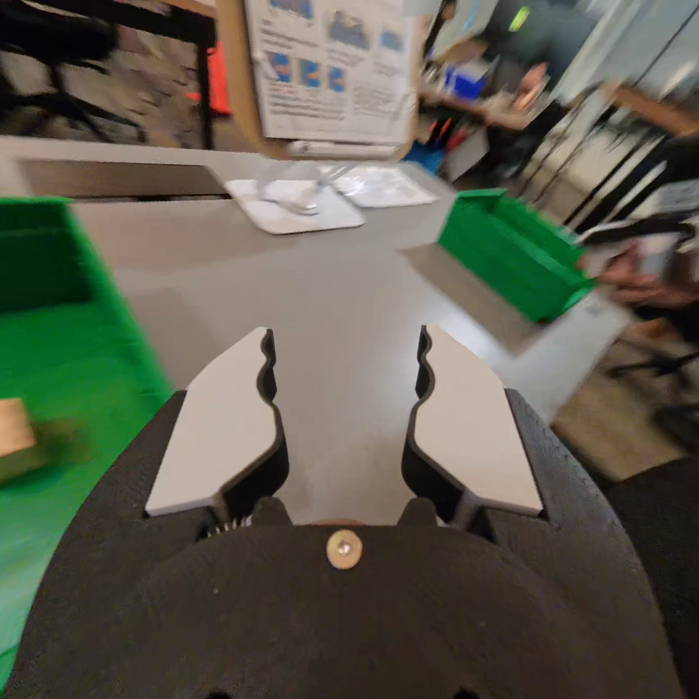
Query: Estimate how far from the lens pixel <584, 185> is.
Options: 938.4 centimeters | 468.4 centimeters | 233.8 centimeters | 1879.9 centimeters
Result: 468.4 centimeters
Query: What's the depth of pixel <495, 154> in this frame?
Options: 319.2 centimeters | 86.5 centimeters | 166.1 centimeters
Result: 319.2 centimeters
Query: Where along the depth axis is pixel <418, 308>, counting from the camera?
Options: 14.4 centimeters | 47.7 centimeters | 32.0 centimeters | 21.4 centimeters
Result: 47.7 centimeters
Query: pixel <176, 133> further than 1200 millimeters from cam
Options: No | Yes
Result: Yes
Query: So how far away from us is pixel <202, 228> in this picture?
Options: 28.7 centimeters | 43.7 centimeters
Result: 43.7 centimeters
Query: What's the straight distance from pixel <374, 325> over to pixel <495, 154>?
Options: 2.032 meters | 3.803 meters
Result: 3.803 meters
